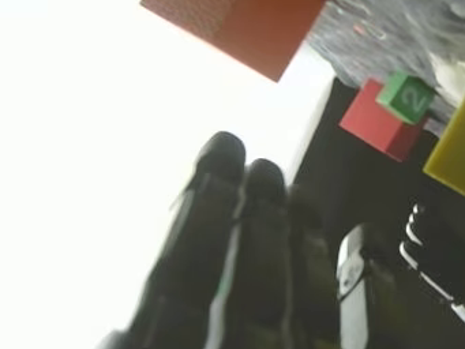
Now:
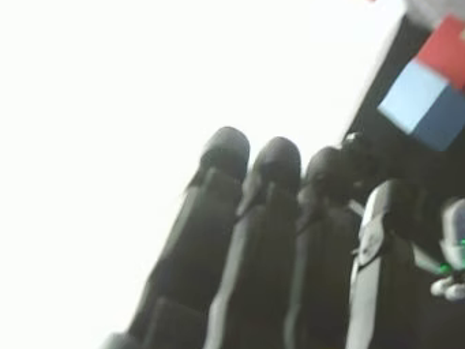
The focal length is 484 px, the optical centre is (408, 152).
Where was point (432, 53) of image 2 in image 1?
[357, 116]
